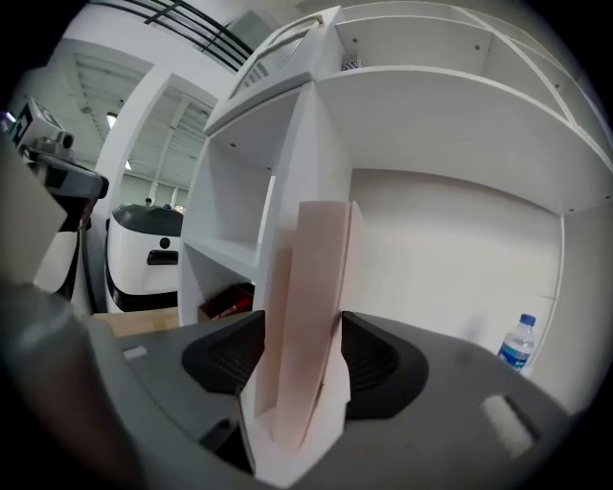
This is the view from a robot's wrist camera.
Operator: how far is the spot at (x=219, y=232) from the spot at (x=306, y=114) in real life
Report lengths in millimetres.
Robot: 326 mm.
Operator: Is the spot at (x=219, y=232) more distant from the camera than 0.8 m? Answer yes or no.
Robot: No.
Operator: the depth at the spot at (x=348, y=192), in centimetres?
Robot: 31.5 cm.
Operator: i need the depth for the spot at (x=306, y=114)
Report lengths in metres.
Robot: 0.134 m.
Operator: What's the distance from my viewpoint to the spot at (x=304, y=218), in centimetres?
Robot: 9.8 cm.
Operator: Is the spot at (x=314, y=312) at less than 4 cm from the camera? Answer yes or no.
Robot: No.
